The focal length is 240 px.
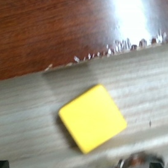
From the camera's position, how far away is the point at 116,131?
22.6 cm

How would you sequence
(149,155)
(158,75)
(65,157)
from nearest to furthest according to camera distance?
(149,155), (65,157), (158,75)

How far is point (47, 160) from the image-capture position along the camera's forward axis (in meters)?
0.249

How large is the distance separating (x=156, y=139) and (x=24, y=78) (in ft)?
0.512

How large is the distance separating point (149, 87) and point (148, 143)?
6.8 centimetres

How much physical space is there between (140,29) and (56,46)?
0.223 ft

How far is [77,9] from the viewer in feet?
0.609

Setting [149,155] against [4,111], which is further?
[4,111]

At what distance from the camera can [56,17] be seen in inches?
7.30

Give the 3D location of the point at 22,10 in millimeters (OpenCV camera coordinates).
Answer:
(-48, -57, 186)

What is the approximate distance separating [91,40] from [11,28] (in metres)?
0.063

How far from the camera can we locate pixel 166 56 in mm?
271

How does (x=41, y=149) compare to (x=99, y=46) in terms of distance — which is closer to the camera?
(x=99, y=46)

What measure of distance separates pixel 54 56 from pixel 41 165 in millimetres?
119

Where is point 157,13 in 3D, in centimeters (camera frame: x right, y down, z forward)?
(5.9, -5.7, 18.6)

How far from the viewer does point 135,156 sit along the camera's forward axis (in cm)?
22.7

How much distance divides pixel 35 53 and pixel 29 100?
0.098m

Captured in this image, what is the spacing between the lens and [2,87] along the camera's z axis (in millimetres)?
270

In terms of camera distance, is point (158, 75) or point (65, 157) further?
point (158, 75)

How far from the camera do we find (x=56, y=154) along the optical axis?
260 mm

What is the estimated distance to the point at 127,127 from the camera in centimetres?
27.1

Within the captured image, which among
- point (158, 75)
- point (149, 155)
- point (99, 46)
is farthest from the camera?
point (158, 75)

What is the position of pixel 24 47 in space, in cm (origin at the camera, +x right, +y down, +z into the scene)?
(-4.6, -2.9, 18.5)
